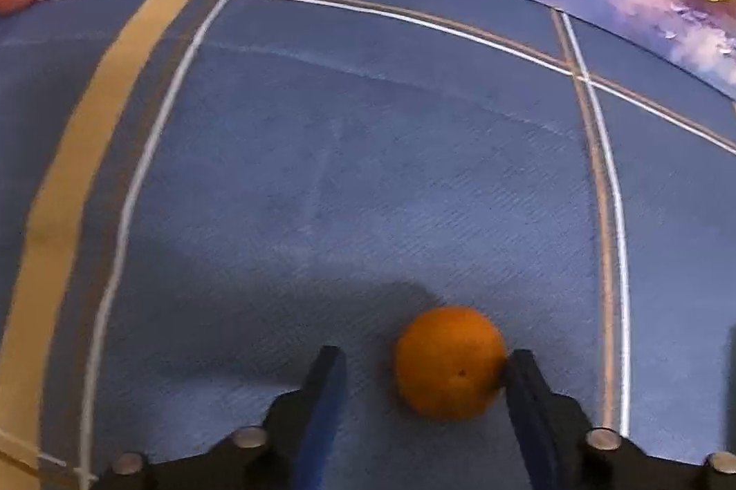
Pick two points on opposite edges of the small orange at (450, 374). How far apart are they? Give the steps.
True size ≈ 3.4 cm
Edge pixels: (450, 306), (450, 419)
Size in pixels = 419 - 306 = 113 px
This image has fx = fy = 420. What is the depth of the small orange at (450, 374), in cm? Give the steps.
Depth = focal length * true size / size in pixels = 420 * 3.4 / 113 = 12.6 cm
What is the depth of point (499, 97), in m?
0.191
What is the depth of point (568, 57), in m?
0.222
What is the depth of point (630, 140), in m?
0.210
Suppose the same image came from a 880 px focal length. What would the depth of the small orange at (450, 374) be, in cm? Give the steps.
Depth = focal length * true size / size in pixels = 880 * 3.4 / 113 = 26.5 cm
